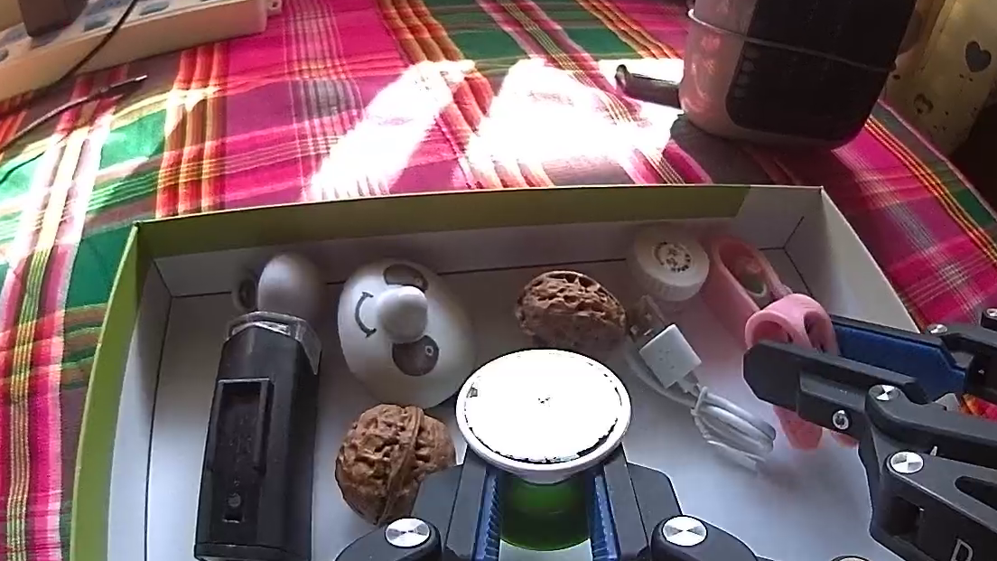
> If things can only be pushed rightward in the camera's view, which of the pink clip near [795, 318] or the white round lid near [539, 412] should be pushed to widen the gap between them?
A: the white round lid
B: the pink clip
B: the pink clip
> In a horizontally flipped copy of this photo, which side would the white round lid be on compared with the pink clip, right or left?
A: left
B: right
B: right
